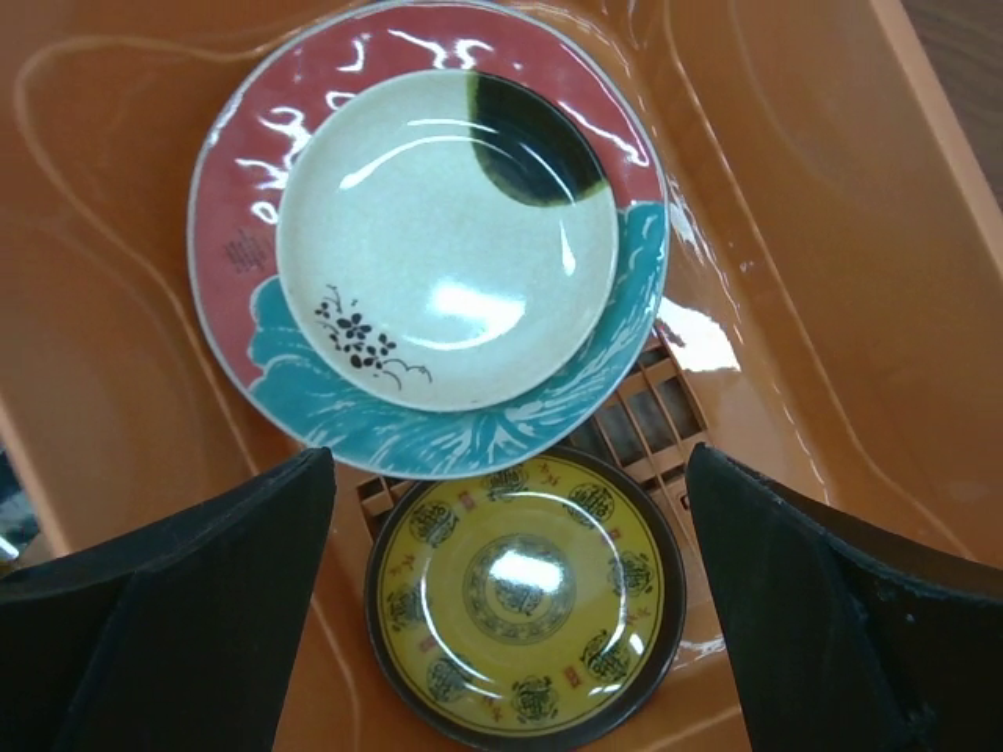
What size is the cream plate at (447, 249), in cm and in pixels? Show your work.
Physical size ~ 15.0 cm
Edges: (448, 71), (448, 411)
Size in the image = 411 - 71 = 340 px
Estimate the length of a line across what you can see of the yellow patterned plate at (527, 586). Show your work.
Physical size ~ 14.9 cm
Edges: (375, 647), (681, 566)
Size in the image = sqrt((681 - 375)**2 + (647 - 566)**2) = 317 px
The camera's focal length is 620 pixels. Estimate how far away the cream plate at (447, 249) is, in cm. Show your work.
Distance = focal length * physical size / size in the image = 620 * 15.0 / 340 = 27.4 cm
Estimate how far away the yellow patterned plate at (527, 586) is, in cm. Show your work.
Distance = focal length * physical size / size in the image = 620 * 14.9 / 317 = 29.1 cm
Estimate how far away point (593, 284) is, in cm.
27.3
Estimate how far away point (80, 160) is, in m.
0.234
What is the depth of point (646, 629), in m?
0.297
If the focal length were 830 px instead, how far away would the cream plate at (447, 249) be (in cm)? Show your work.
Distance = focal length * physical size / size in the image = 830 * 15.0 / 340 = 36.6 cm
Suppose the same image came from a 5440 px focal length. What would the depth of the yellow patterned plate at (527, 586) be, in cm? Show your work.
Distance = focal length * physical size / size in the image = 5440 * 14.9 / 317 = 255.7 cm
